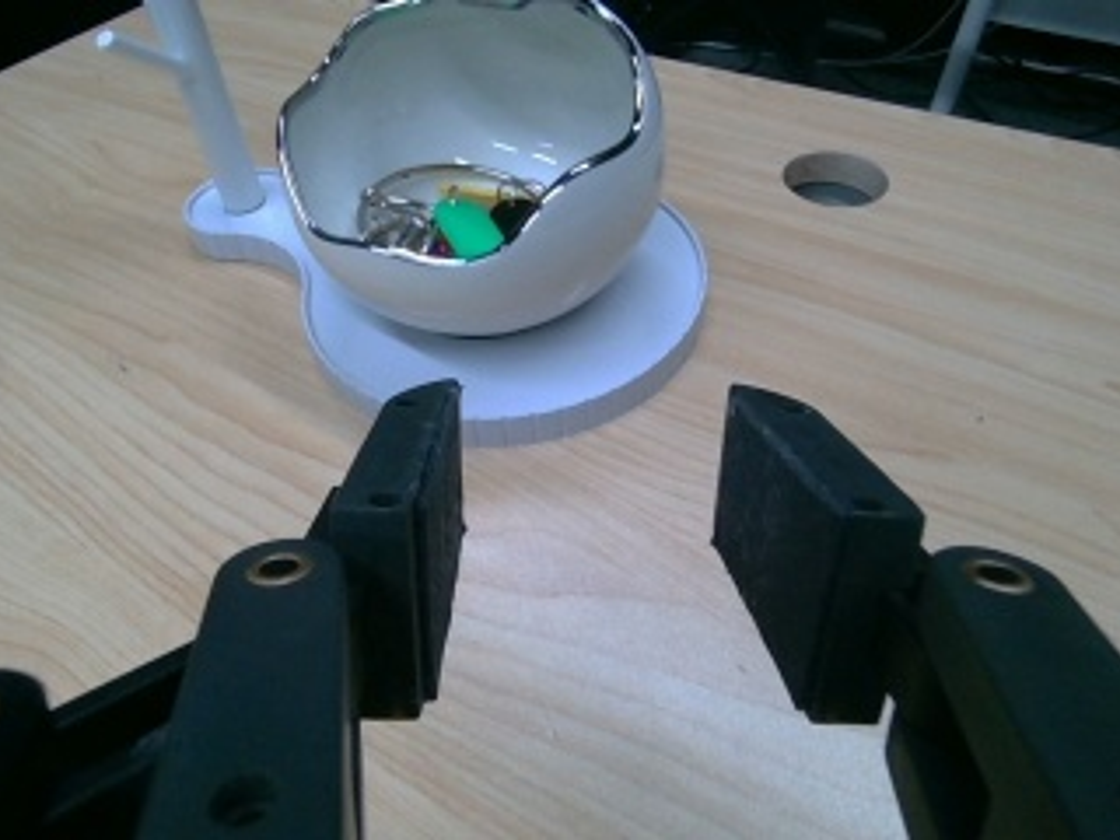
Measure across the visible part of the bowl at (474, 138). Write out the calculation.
Actual size ≈ 12.8 cm
Opposite edges: (281, 168), (659, 168)
Size in the image = 659 - 281 = 378 px
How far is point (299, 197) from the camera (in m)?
0.260
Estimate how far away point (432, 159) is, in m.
0.325
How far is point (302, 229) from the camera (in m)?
0.257
